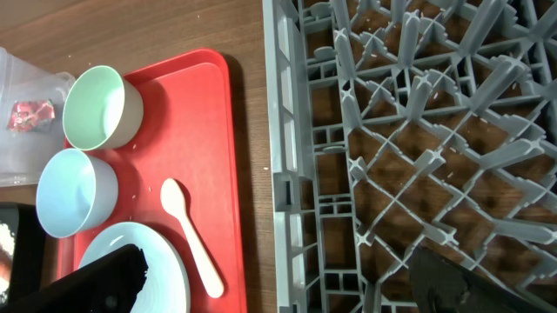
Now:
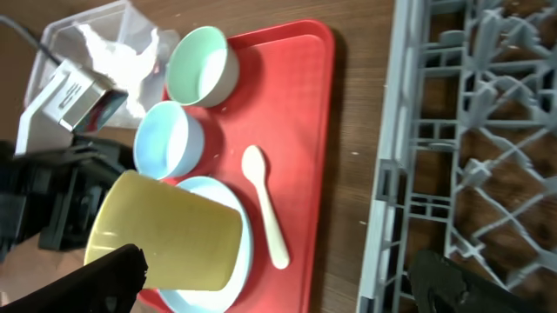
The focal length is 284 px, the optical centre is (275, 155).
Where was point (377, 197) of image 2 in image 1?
[277, 209]
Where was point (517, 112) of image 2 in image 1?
[387, 109]
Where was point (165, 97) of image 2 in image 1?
[67, 145]
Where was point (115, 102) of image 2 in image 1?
moved
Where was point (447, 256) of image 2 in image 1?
[358, 245]
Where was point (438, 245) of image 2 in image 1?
[350, 238]
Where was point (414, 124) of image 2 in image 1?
[309, 133]
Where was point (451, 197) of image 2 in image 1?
[350, 193]
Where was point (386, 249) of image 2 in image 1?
[299, 255]
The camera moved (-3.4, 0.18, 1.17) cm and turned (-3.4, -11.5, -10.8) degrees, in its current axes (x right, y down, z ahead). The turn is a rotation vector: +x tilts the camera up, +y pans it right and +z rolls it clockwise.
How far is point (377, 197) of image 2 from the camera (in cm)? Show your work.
In image 1: (277, 209)
Lens distortion: small
Without the rotation = (277, 209) rotated by (3.4, 11.5, 10.8) degrees = (325, 197)
Parallax in x = 325 - 377 = -52 px
Pixels from centre = 325 - 275 = 50 px
Depth = (focal length * move right - pixels from centre * move ahead) / parallax = (284 * (-3.4) - 50 * 1.17) / (-52) = (-965.6 - 58.5) / (-52) = -1024.1 / (-52) = 19.7 cm
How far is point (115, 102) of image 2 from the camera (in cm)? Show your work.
In image 1: it moved, so can't triangulate
Depth by eye: about 21.1 cm
